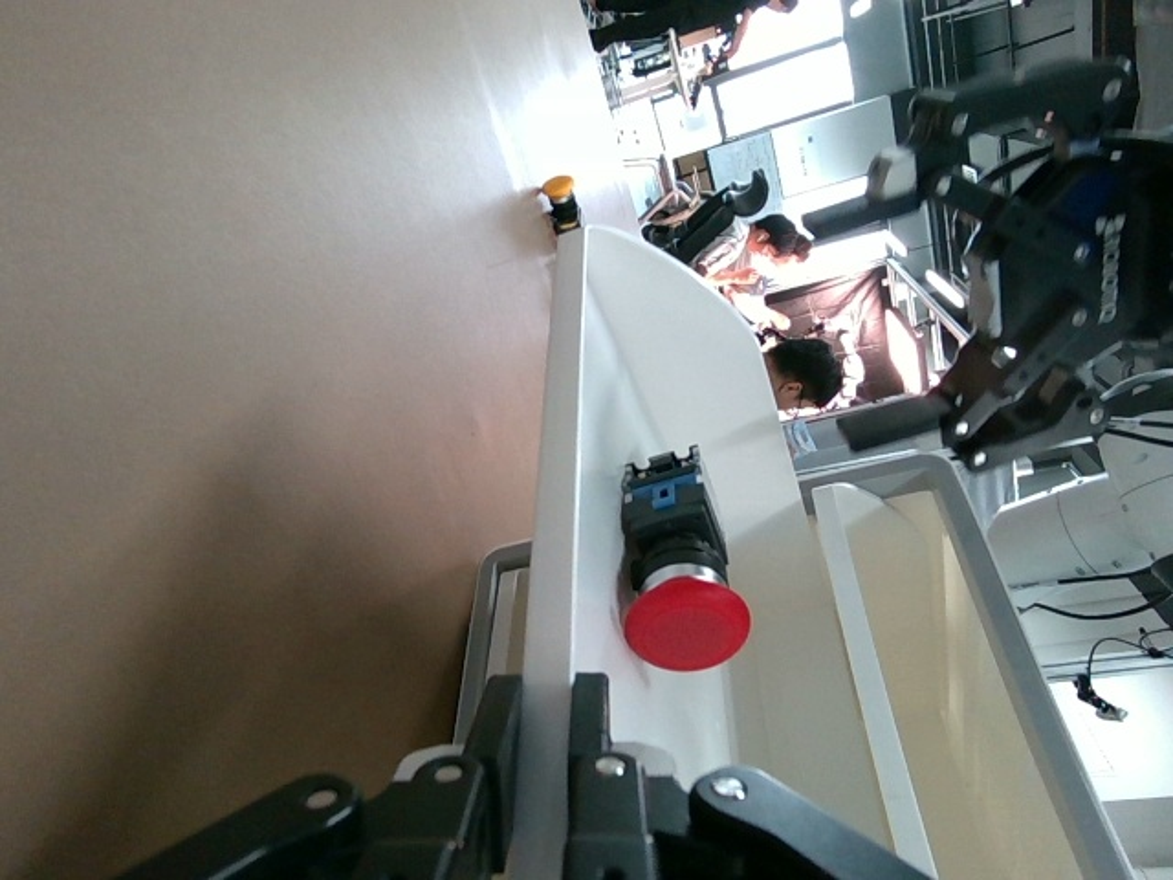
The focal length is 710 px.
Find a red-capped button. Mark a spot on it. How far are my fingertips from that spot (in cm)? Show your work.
Where the fingertips would meet: pixel (547, 716), depth ~ 16.4 cm
Red-capped button: pixel (686, 624), depth ~ 21.5 cm
Ahead = object depth - fingertip depth = 21.5 - 16.4 = 5.1 cm
Right of the fingertips ~ 3.9 cm
Down from the fingertips ~ -0.9 cm
Total distance = sqrt(ahead**2 + right**2 + down**2) = sqrt(5.1**2 + 3.9**2 + (-0.9)**2) = 6.5 cm
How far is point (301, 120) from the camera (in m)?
0.375
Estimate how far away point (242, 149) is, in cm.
32.5
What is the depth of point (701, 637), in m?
0.218
